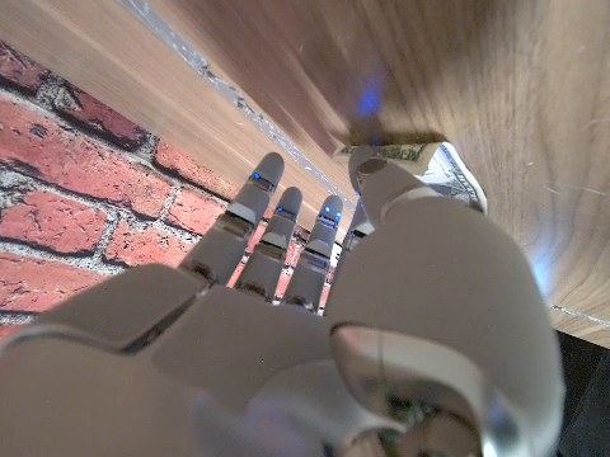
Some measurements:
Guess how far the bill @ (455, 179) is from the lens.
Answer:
13.5 centimeters or so.
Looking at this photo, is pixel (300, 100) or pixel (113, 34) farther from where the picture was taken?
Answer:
I'd go with pixel (113, 34).
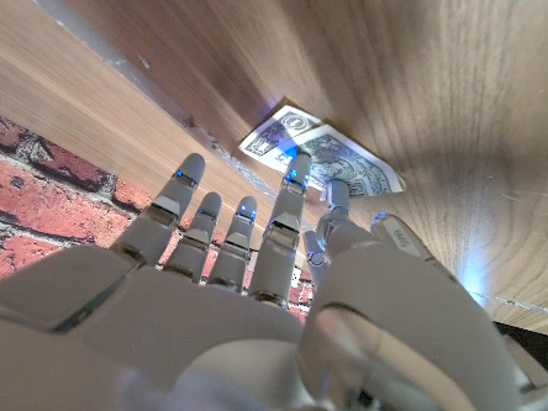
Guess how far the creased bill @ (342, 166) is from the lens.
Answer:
16.1 centimeters or so.
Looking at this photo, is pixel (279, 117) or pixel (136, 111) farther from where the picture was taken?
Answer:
I'd go with pixel (136, 111).
